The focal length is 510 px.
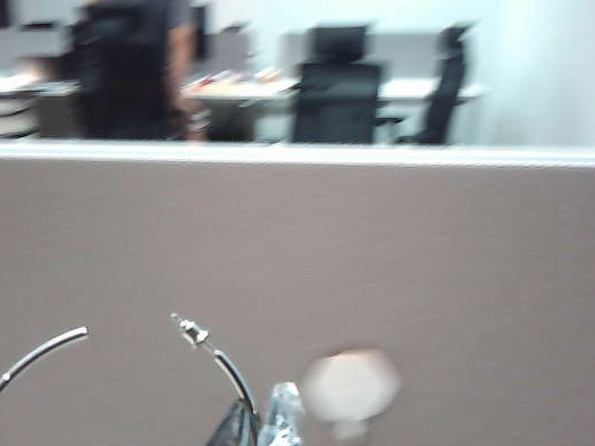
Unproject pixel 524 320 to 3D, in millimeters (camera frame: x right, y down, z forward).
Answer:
(83, 36, 190)

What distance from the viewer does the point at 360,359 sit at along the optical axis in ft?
0.66

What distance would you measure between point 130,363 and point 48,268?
49mm

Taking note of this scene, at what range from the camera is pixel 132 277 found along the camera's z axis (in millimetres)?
197

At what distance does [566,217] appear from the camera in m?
0.18

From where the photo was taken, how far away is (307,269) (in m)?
0.19

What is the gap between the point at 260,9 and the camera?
2.86m

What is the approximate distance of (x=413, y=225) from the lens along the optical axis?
0.598 ft

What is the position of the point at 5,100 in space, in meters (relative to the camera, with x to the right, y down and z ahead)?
(-1.271, -0.534, 2.270)

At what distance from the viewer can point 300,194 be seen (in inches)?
7.20

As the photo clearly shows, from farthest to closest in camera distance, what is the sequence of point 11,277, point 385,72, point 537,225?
point 385,72
point 11,277
point 537,225

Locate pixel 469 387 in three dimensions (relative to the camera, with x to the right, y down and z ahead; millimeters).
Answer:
(67, 64, 202)

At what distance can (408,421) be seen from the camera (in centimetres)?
21.0

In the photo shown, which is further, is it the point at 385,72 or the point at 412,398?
the point at 385,72

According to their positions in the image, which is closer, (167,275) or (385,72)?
(167,275)

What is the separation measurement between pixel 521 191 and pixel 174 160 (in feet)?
0.40

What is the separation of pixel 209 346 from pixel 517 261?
0.12 metres

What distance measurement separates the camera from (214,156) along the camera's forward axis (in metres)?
0.19

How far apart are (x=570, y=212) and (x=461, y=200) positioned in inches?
1.45

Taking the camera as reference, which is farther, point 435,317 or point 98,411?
point 98,411

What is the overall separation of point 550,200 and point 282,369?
118 millimetres

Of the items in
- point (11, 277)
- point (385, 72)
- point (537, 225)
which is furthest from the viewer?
point (385, 72)

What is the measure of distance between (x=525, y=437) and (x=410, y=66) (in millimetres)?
2835
